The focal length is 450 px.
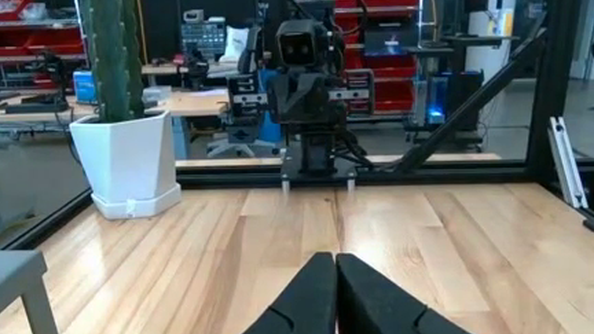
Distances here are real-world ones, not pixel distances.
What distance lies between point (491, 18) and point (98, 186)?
12.568 ft

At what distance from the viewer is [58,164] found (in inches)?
153.18

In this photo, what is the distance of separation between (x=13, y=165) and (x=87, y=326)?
423.6 centimetres

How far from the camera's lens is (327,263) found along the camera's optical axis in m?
0.096

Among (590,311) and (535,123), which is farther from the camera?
(535,123)

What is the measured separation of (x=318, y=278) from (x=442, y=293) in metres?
0.384

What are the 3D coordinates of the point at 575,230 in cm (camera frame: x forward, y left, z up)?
(55.6, -35.2, -8.0)

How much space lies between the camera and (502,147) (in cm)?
373.7

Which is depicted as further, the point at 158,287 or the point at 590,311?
the point at 158,287

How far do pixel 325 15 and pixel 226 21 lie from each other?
4.140 metres

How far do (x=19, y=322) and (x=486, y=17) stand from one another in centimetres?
414.2

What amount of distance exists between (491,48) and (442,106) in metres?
0.618

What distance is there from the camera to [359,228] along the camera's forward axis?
0.582 m

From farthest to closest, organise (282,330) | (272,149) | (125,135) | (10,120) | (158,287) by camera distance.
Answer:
1. (272,149)
2. (10,120)
3. (125,135)
4. (158,287)
5. (282,330)

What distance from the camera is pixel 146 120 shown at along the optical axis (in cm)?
61.7

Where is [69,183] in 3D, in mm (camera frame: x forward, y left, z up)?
(3398, 1749, -129)

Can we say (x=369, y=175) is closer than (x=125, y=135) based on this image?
No

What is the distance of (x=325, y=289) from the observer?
81mm

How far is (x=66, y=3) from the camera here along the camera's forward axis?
4.436 meters

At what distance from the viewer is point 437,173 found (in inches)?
28.99

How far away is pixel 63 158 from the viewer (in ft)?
13.385

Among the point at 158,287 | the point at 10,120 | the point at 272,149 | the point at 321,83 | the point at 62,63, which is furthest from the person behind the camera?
the point at 272,149

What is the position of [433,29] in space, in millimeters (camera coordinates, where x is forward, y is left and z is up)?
(3987, -1198, 1198)
